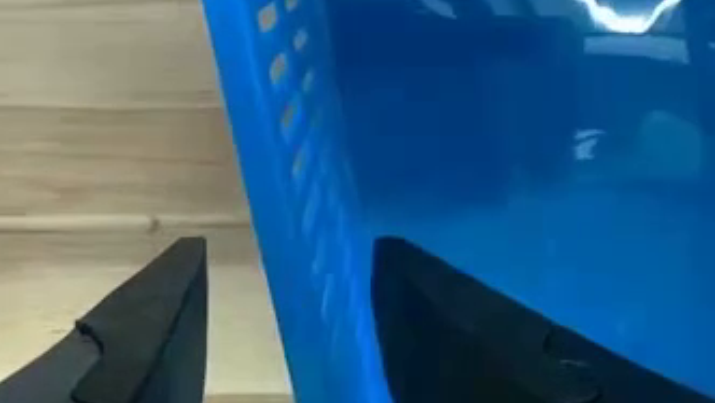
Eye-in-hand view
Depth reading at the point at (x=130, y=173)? roughly 141 millimeters
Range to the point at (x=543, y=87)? roughly 143 millimeters
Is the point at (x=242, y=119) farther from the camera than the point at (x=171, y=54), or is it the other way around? the point at (x=171, y=54)
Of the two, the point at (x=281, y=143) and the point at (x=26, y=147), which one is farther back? the point at (x=26, y=147)
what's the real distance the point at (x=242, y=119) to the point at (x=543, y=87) roughly 81 millimeters
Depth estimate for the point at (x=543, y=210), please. roughly 152 millimeters
